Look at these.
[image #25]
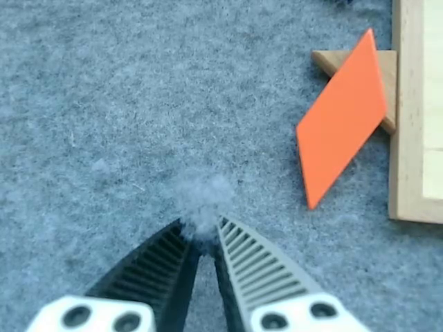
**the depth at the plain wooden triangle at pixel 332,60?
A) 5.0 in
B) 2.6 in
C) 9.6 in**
A

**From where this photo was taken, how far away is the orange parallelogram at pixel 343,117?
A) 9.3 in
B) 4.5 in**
B

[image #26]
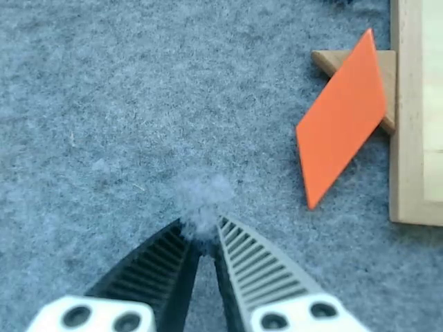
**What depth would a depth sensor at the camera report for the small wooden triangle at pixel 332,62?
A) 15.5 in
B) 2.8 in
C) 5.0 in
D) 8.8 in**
C

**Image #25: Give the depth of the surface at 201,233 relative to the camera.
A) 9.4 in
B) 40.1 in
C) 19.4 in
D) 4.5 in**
D

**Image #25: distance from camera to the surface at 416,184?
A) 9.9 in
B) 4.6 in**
B

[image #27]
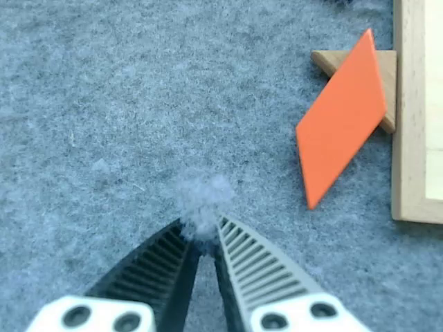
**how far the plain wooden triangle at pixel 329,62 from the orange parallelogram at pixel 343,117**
1.1 in

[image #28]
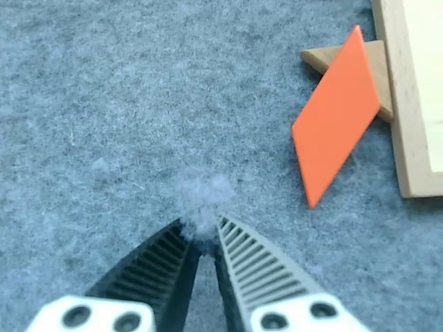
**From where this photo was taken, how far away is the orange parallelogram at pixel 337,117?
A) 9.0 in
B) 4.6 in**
B

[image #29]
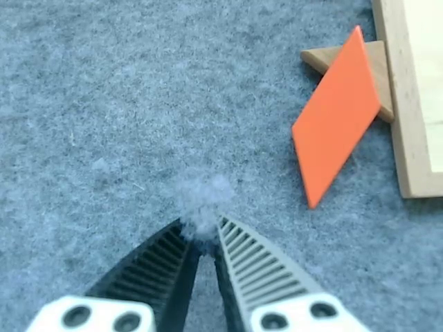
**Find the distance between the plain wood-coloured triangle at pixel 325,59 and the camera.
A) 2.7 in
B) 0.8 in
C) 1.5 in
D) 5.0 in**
D

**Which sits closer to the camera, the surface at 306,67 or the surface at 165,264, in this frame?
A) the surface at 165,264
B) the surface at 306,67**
A

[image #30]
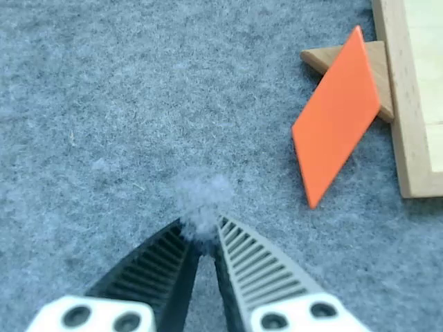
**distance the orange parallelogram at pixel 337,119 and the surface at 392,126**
1.1 in

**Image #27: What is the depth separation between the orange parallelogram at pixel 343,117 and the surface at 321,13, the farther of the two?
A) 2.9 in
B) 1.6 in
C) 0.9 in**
C

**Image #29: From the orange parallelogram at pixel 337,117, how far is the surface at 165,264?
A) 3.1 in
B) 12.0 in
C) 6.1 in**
A

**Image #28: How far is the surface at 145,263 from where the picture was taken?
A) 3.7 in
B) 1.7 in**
A

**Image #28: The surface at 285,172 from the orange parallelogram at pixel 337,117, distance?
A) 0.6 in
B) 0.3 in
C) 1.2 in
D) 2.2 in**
C

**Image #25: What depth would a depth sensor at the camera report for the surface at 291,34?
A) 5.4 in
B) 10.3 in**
A

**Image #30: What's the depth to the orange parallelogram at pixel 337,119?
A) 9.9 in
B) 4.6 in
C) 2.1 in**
B

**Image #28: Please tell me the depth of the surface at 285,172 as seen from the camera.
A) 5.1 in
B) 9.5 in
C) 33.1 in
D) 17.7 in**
A

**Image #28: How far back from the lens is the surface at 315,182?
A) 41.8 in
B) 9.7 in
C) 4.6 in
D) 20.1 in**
C

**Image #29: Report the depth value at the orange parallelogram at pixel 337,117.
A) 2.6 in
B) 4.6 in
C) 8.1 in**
B

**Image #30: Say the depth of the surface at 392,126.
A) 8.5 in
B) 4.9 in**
B

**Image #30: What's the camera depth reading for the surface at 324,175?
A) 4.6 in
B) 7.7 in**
A

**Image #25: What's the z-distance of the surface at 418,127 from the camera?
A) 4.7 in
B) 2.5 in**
A

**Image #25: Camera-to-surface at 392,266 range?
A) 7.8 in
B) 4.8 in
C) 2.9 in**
B

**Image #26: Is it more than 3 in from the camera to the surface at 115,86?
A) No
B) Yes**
B

